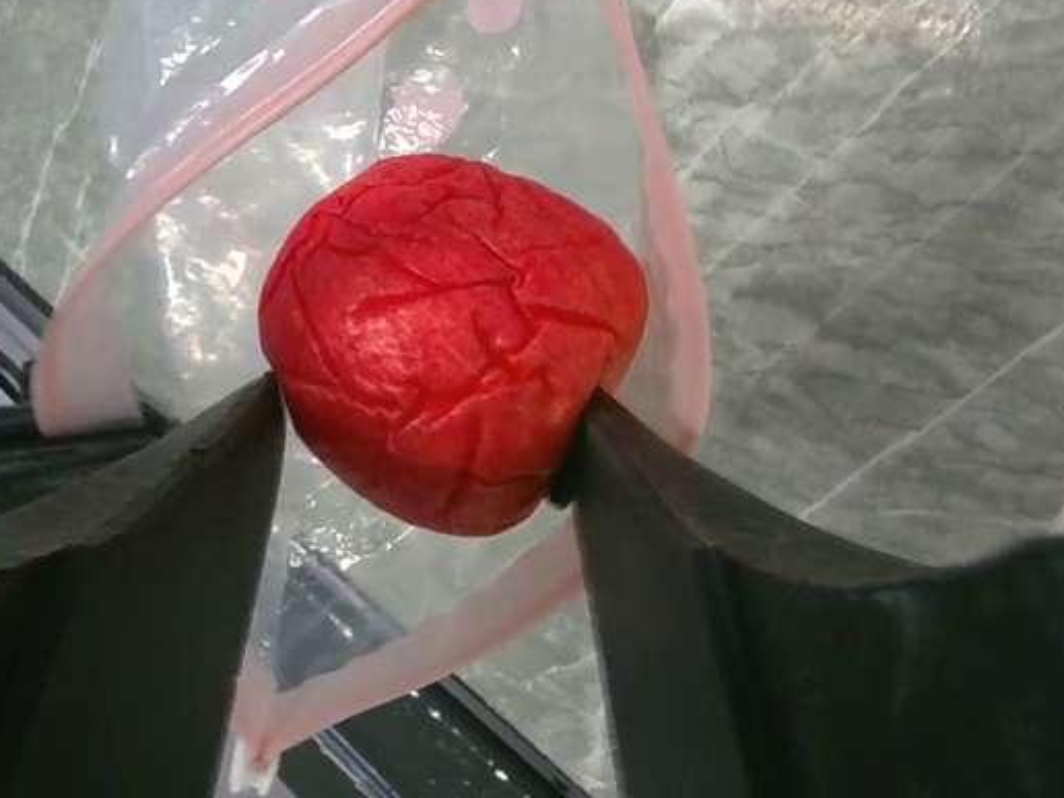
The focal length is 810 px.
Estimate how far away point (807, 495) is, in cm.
25.3
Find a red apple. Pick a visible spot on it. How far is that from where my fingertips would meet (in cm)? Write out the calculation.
Where the fingertips would meet: pixel (421, 399), depth ≈ 14.9 cm
Red apple: pixel (452, 341), depth ≈ 12.1 cm
Forward = object depth − fingertip depth = 12.1 − 14.9 = -2.8 cm
Right of the fingertips ≈ 0.6 cm
Down from the fingertips ≈ -1.2 cm
Straight-line distance = √(forward² + right² + down²) = √((-2.8)² + 0.6² + (-1.2)²) = 3.1 cm
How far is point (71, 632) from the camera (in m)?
0.068
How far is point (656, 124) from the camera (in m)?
0.261
